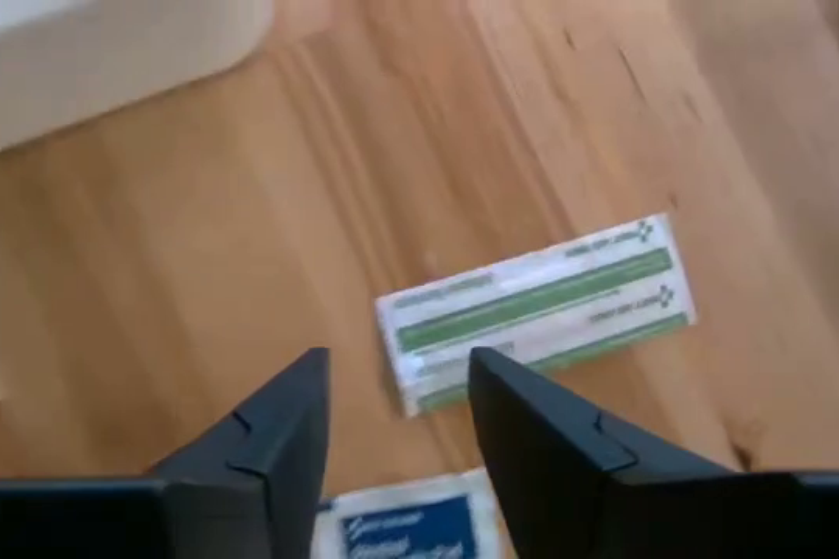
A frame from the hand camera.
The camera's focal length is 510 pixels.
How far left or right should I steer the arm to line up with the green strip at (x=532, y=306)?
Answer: 4.0 cm to the right
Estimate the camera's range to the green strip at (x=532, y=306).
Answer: 14.4 cm
